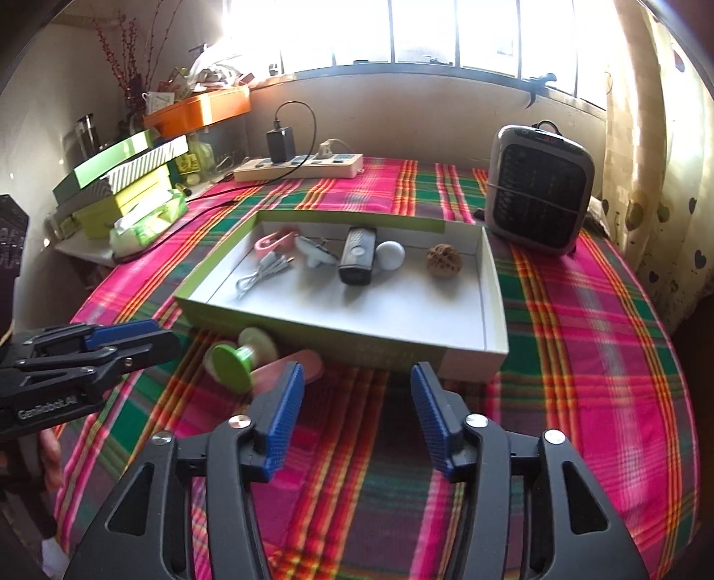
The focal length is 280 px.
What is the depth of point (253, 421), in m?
0.076
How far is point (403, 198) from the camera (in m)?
0.357
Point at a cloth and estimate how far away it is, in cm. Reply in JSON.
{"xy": [358, 502], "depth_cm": 11.4}
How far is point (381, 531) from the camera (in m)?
0.101
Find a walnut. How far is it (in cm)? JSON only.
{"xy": [442, 258], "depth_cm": 21.6}
